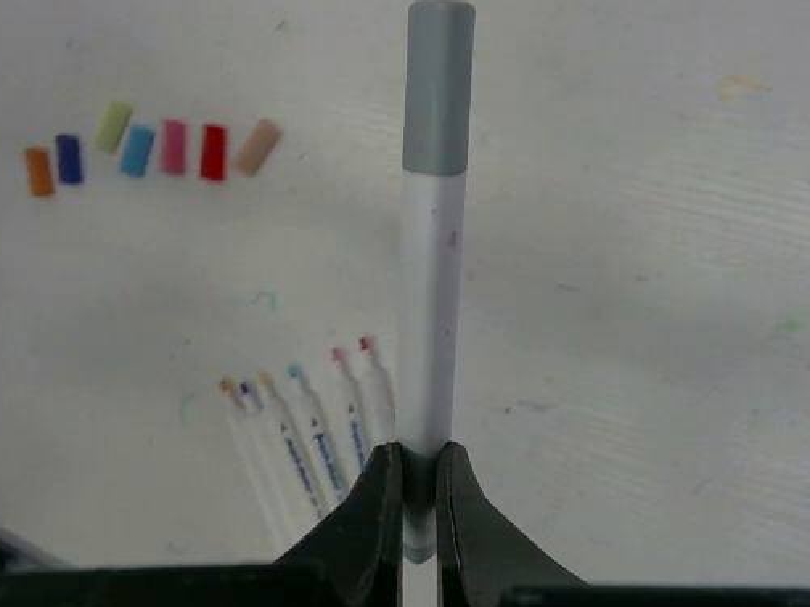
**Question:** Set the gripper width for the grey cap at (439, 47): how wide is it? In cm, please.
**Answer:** 1 cm, roughly.

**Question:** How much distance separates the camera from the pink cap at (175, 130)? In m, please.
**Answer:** Close to 0.37 m.

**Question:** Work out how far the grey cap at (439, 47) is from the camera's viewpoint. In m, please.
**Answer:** Maybe 0.11 m.

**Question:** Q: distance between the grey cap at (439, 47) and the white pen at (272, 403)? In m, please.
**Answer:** I get 0.28 m.

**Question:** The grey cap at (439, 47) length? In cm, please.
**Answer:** Somewhere around 3 cm.

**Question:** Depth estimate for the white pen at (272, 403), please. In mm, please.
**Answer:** That's 362 mm.

